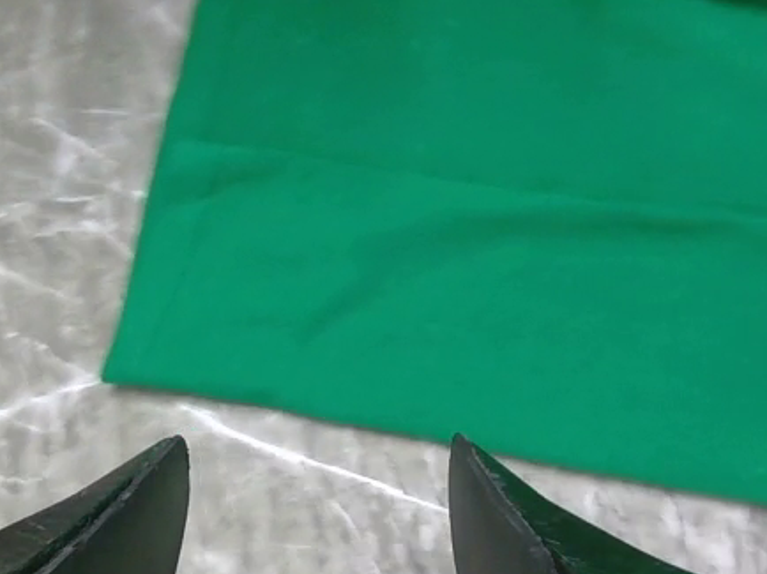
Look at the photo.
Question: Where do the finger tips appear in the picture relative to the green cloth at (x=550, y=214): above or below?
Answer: below

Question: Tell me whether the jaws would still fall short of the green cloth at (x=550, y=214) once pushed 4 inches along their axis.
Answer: yes

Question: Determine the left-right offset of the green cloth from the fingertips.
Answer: right by 3.4 inches

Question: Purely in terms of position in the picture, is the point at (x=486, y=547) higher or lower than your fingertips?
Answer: lower

